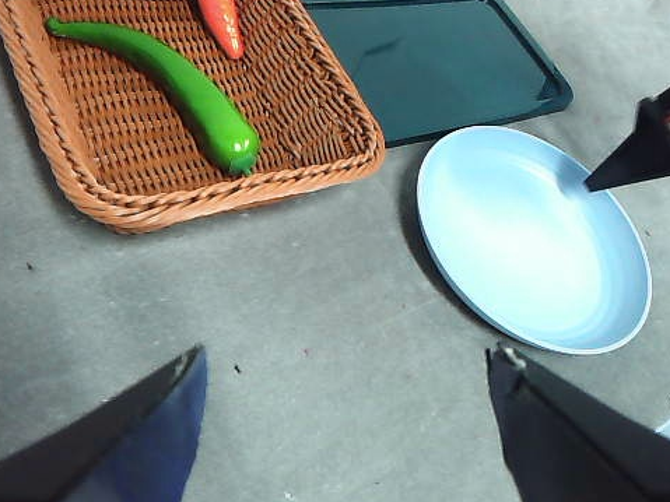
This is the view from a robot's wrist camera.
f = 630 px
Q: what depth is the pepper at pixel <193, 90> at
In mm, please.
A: 396
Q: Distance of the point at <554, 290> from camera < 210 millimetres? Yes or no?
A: No
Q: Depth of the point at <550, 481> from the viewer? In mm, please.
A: 101
